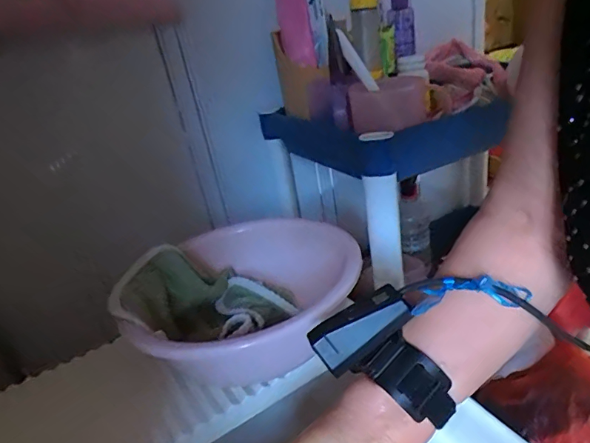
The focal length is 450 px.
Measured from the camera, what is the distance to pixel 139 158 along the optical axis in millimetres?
963

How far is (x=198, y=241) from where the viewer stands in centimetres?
52.4

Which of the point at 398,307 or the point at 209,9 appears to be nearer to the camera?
the point at 398,307

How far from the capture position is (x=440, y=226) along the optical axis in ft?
3.16

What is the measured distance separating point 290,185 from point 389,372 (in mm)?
506

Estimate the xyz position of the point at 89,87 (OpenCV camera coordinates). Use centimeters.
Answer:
(-36.2, -23.5, 87.2)

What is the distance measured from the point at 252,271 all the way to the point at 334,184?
1.034 ft

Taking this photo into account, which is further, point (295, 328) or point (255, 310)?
point (255, 310)

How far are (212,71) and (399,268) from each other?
450 mm

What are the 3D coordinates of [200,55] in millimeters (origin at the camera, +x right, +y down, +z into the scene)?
(-138, -247, 723)

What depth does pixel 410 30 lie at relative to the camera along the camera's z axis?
0.73m

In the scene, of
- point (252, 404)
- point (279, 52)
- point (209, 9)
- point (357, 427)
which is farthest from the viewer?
point (209, 9)

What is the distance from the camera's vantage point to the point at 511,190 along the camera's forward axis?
0.31m

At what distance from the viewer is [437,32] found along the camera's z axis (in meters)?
0.82

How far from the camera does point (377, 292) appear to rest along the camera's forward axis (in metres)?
0.31

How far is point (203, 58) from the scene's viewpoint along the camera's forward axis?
0.73 meters

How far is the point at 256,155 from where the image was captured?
2.694 ft

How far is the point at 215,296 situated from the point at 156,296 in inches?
2.46

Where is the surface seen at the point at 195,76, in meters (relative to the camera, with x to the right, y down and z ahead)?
(-0.144, -0.211, 0.705)

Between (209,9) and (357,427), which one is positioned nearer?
(357,427)

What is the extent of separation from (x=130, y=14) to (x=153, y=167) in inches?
11.42

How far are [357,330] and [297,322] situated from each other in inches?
2.50

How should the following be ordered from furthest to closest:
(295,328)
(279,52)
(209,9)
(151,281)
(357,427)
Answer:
(209,9), (279,52), (151,281), (295,328), (357,427)
